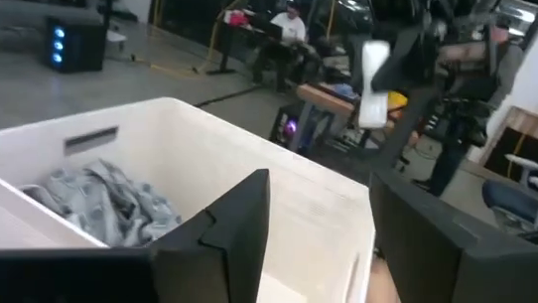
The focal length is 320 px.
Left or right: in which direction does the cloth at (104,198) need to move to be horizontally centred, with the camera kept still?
right
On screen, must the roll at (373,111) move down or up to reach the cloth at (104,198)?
down
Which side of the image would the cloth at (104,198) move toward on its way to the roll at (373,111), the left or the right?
right
